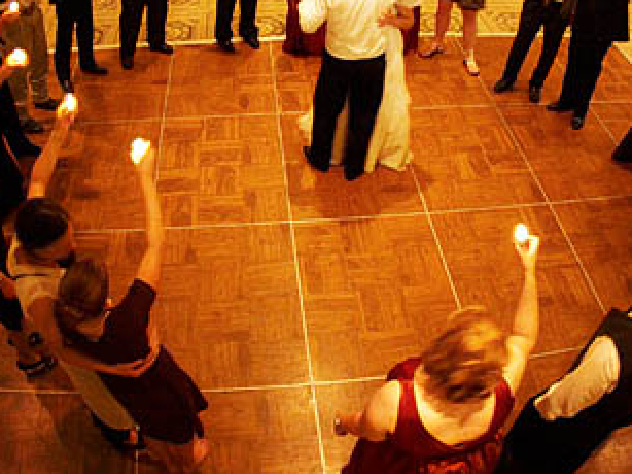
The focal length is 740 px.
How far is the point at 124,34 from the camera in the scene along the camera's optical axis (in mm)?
6090

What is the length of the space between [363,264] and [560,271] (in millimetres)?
1189

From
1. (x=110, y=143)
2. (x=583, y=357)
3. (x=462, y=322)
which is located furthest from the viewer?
(x=110, y=143)

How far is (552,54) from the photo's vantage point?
218 inches

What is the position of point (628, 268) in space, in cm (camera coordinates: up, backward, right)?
(-19, -447, 190)

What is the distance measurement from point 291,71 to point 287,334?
297 centimetres

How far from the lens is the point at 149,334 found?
8.83 ft

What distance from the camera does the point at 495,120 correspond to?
18.7 feet

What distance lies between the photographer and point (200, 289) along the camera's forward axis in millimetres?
4278

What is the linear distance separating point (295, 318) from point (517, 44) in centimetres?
299

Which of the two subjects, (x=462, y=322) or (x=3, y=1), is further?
(x=3, y=1)

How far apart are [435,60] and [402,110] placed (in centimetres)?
178

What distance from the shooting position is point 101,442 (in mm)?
3624

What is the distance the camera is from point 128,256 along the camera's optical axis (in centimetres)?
447

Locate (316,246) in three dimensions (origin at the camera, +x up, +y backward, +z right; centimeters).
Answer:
(-5, -457, 0)

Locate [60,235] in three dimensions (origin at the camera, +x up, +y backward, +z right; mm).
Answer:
(10, -2737, -935)

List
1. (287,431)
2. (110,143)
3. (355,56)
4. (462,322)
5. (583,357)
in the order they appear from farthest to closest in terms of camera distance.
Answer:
(110,143) > (355,56) > (287,431) > (583,357) > (462,322)

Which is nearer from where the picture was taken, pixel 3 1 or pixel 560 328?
pixel 560 328

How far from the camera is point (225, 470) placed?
3.49 metres

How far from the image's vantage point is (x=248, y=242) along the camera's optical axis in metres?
4.59

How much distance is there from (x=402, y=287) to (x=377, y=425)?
1.94 metres

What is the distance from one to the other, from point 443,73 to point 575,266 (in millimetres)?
2467
